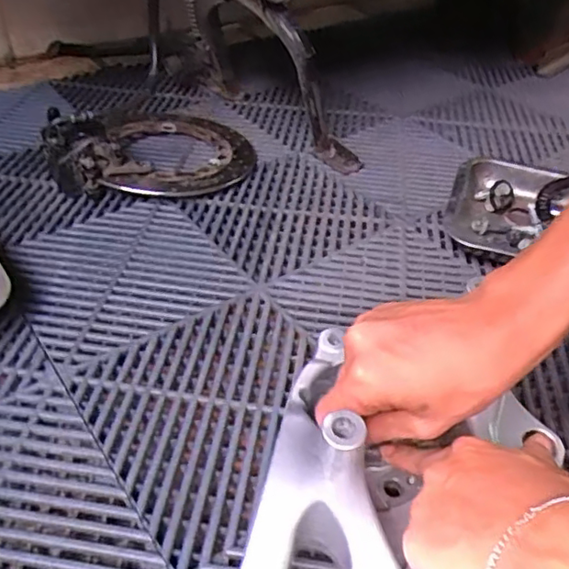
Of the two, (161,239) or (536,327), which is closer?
(536,327)

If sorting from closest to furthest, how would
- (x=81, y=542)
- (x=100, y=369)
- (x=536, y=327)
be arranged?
(x=536, y=327) < (x=81, y=542) < (x=100, y=369)

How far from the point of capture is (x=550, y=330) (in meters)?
0.32

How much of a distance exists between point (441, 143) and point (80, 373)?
0.59 m

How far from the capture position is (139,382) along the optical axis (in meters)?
0.48

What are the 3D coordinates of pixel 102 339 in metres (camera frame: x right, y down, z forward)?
(-0.159, 0.048, 0.510)

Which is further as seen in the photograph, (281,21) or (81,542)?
(281,21)

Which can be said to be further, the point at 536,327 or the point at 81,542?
the point at 81,542

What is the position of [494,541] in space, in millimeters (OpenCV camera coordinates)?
(89, 109, 248)

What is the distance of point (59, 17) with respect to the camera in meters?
1.16

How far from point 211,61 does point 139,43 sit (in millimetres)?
462

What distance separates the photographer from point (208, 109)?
35.12 inches

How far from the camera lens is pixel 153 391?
0.47 metres

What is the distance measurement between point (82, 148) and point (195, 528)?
17.72 inches

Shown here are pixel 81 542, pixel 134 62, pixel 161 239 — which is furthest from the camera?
pixel 134 62

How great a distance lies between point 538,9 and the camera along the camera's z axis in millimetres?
1179

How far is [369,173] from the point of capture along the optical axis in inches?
29.80

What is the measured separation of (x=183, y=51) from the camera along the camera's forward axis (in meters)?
0.89

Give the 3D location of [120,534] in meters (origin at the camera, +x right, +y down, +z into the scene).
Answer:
(-0.108, 0.164, 0.383)

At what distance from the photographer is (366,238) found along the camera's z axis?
645mm

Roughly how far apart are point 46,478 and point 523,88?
961mm

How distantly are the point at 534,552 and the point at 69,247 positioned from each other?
1.714ft
